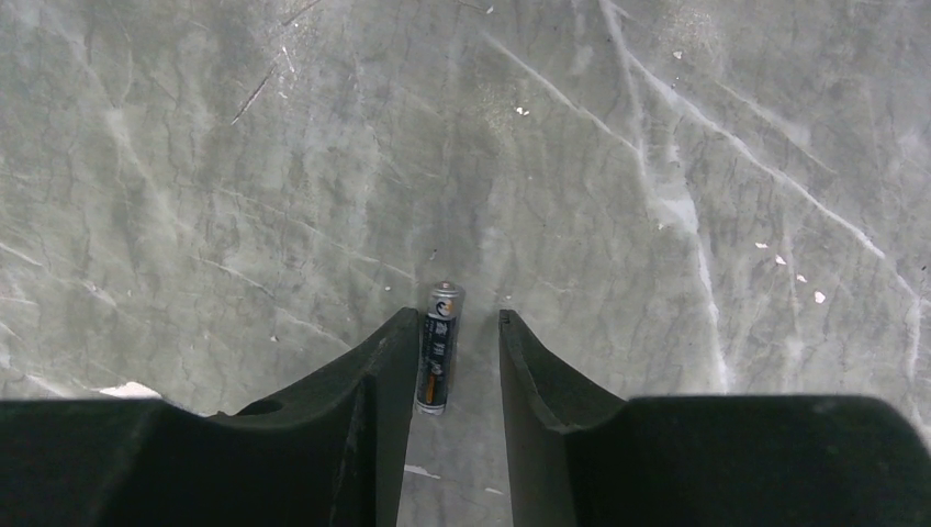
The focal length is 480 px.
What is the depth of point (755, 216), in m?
0.154
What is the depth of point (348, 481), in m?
0.069
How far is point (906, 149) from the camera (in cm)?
15.2
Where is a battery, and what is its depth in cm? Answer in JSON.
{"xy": [447, 295], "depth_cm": 15.1}
